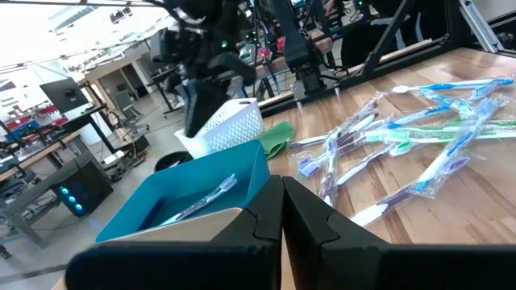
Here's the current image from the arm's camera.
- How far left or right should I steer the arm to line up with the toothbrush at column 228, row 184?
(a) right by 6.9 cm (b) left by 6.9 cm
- (b) left by 6.9 cm
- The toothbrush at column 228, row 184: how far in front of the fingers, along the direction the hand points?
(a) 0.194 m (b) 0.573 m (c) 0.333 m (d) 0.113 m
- (c) 0.333 m
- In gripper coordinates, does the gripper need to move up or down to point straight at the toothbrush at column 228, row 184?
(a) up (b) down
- (b) down
